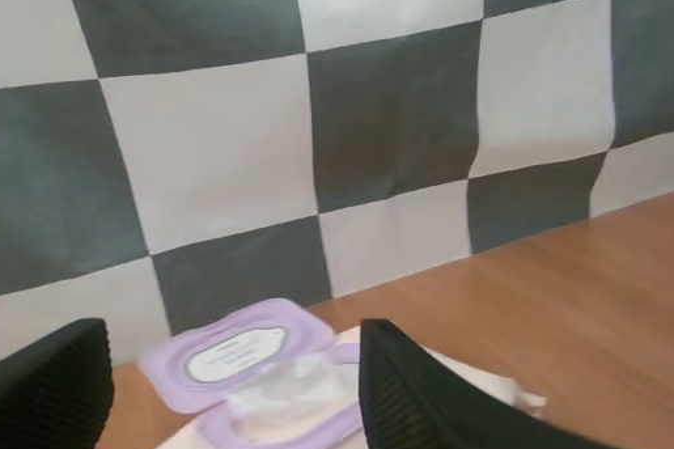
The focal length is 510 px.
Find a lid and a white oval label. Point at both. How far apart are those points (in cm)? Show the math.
Lid: at (196, 367), depth ≈ 29.5 cm
White oval label: at (249, 347), depth ≈ 31.2 cm
Gap across the image ≈ 3.0 cm
Depth gap = 31.2 - 29.5 = 1.7 cm
Total distance = √(gap across the image² + depth gap²) = √(3.0² + 1.7²) = 3.4 cm
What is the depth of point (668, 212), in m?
0.570
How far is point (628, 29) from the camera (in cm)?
49.0
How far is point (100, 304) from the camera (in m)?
0.429
